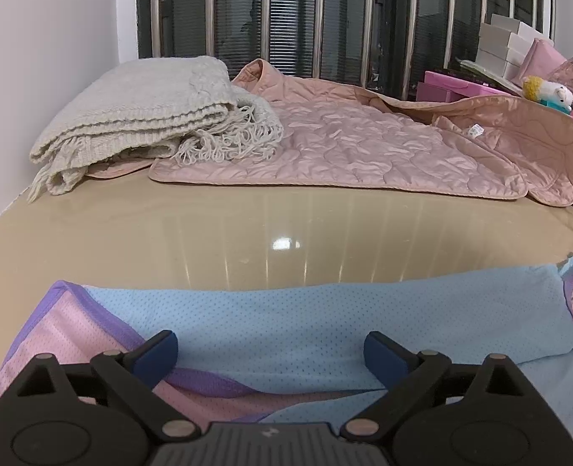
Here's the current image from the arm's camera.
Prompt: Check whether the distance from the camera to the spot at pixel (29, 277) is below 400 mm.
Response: yes

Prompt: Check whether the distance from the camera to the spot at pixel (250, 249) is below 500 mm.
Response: yes

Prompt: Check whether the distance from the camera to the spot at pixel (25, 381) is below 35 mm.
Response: no

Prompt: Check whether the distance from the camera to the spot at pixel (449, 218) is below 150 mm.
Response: no

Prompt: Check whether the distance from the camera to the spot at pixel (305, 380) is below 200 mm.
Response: yes

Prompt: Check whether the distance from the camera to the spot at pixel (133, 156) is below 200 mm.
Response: no

